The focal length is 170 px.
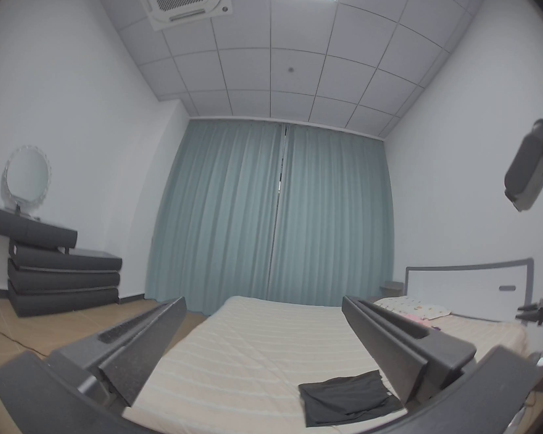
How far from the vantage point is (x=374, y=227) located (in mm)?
2099

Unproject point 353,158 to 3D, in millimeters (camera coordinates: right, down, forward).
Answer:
(1236, -878, 2343)

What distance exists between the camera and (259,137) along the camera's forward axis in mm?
2418

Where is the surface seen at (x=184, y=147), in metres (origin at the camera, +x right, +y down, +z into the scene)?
(-1.382, -1.114, 2.408)

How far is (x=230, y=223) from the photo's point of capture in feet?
6.91

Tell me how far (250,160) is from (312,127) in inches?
45.02

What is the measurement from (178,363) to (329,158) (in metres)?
2.62

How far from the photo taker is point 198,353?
517 mm

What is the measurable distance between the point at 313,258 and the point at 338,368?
59.30 inches

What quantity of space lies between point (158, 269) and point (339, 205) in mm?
2566

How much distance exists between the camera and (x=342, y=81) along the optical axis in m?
1.62

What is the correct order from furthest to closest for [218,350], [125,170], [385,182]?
[385,182]
[125,170]
[218,350]

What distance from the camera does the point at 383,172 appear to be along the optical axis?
2301 millimetres

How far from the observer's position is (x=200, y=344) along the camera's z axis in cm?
58.9

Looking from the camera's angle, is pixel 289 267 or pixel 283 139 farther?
pixel 283 139

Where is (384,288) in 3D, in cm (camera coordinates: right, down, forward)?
(149.3, 93.5, 189.1)

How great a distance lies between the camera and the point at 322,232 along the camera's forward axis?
6.806 ft

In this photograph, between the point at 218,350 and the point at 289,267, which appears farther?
the point at 289,267

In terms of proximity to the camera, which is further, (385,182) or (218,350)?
(385,182)

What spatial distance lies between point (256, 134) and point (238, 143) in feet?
1.02

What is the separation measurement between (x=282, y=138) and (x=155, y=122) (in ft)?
6.35

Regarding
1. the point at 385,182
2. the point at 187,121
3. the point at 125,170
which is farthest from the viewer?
the point at 187,121

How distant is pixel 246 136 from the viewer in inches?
95.53
